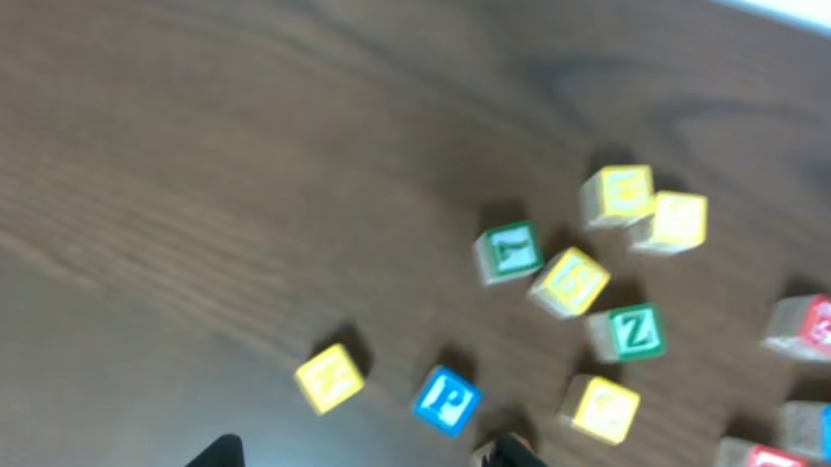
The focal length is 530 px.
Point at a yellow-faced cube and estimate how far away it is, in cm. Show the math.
Position in the image: (329, 376)
Edge pixels: (304, 395), (353, 363)
Apparent span = √((353 − 304)² + (395 − 363)²) = 59 px
True span ≈ 3.5 cm
Distance from the camera = focal length × true span ÷ apparent span = 530 × 3.5 ÷ 59 = 31.4 cm
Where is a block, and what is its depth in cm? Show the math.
Position in the image: (625, 329)
Edge pixels: (622, 308), (630, 361)
Apparent span = √((630 − 622)² + (361 − 308)²) = 54 px
True span ≈ 3.1 cm
Distance from the camera = focal length × true span ÷ apparent span = 530 × 3.1 ÷ 54 = 30.4 cm
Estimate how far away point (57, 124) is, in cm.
37.6
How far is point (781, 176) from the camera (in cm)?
35.0
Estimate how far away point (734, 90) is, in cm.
35.9
